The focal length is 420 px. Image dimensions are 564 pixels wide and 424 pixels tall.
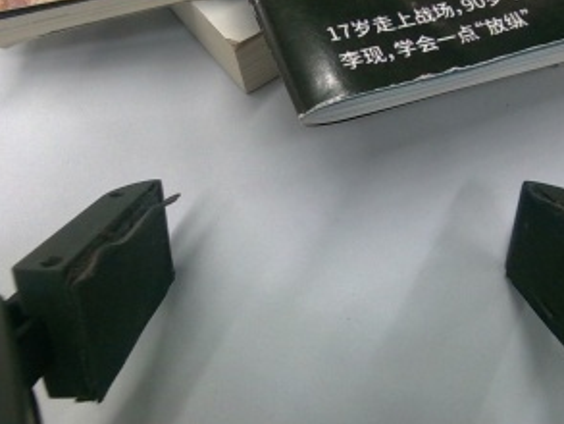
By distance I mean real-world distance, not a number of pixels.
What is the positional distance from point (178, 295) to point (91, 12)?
0.250ft

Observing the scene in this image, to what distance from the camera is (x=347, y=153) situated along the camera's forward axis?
11.2 centimetres

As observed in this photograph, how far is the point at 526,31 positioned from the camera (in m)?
0.079

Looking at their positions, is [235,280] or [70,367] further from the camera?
[235,280]

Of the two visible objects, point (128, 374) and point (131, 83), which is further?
point (131, 83)

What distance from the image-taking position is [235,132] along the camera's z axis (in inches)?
4.60

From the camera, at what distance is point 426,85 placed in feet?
0.253

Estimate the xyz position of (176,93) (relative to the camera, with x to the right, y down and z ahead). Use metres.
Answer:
(-0.030, -0.034, 0.123)

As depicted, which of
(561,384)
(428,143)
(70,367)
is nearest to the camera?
(70,367)

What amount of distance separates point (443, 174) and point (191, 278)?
7.0 centimetres

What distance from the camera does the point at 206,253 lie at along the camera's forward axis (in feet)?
0.342

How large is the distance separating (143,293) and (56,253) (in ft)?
0.066

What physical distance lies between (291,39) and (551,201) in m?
0.058

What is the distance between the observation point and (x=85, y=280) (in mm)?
64

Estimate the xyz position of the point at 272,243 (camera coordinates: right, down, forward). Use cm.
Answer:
(-0.2, 0.8, 10.4)

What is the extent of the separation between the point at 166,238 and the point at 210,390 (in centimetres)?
3.5

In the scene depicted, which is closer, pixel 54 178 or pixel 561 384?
pixel 561 384

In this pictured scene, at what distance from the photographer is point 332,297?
98 millimetres

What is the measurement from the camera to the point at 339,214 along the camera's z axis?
10.6 centimetres

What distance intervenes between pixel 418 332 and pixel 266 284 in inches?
1.46

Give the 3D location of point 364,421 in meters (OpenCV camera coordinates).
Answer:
(0.018, 0.045, 0.088)

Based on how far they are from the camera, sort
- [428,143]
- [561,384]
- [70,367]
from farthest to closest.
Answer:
[428,143] > [561,384] > [70,367]

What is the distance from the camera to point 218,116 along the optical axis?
0.391 feet
